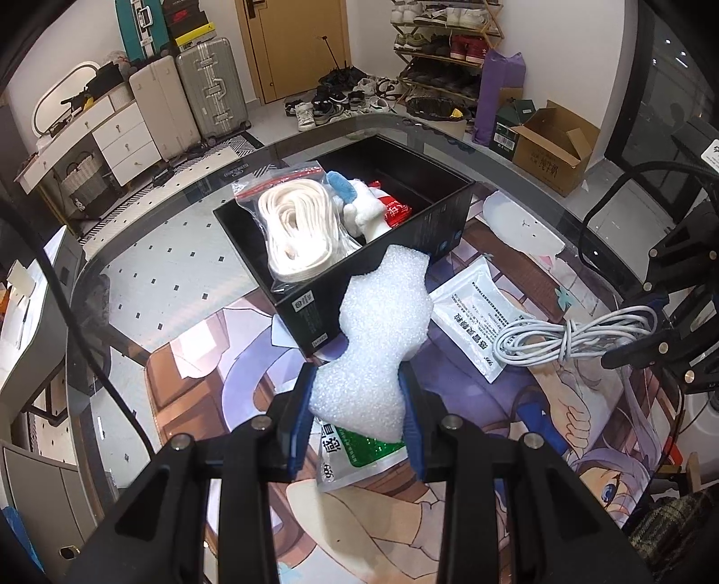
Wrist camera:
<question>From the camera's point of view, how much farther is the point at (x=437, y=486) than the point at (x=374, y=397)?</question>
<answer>Approx. 4.6 centimetres.</answer>
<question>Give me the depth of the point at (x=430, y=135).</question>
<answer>Approx. 41.1 centimetres.</answer>
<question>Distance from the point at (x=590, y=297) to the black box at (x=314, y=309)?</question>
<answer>Approx. 26.9 centimetres.</answer>
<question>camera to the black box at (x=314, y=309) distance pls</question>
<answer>Approx. 16.1 centimetres.</answer>
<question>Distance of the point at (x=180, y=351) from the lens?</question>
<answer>Approx. 20.5 centimetres.</answer>
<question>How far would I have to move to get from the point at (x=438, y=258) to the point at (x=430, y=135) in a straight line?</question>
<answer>Approx. 30.9 centimetres.</answer>
